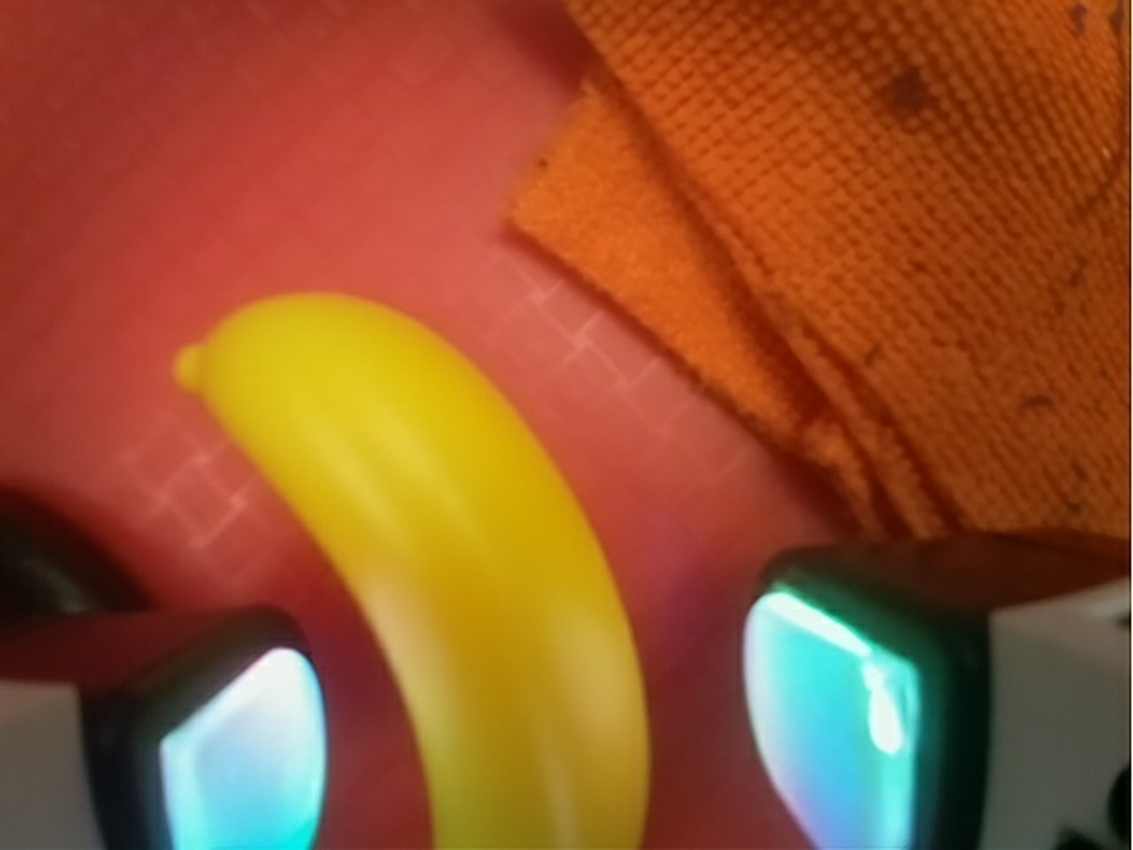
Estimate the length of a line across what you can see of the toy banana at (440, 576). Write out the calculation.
Actual size ≈ 2.4 cm
Edges: (367, 617), (576, 502)
Size in pixels = √((576 - 367)² + (617 - 502)²) = 239 px
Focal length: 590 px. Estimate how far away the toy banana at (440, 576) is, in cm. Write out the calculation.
Distance = focal length · actual size / size in pixels = 590 · 2.4 / 239 = 5.9 cm
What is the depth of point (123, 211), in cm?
8.0
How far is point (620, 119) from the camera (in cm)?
7.2
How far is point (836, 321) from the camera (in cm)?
6.3
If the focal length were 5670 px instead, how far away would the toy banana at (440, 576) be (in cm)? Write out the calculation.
Distance = focal length · actual size / size in pixels = 5670 · 2.4 / 239 = 56.9 cm
